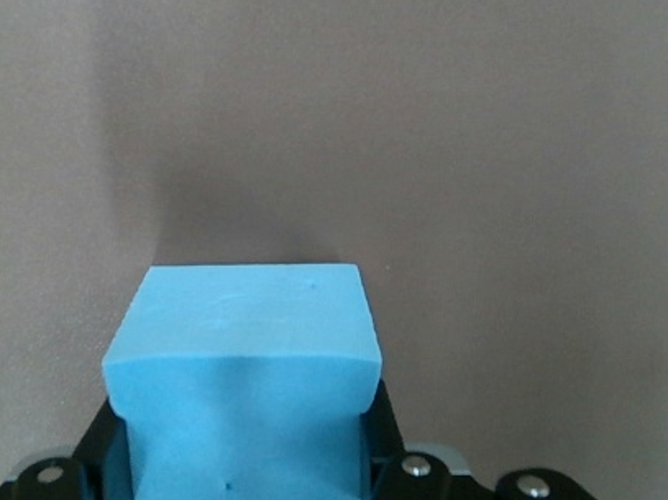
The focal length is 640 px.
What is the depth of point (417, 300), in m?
0.197
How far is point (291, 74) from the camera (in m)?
0.180
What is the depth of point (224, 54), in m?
0.178
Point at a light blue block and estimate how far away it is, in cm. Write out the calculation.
Pixel: (245, 368)
Endpoints: (120, 416), (358, 416)
Size in pixels = 358 - 120 = 238 px
True size ≈ 5.1 cm
Depth = focal length * true size / size in pixels = 640 * 5.1 / 238 = 13.7 cm
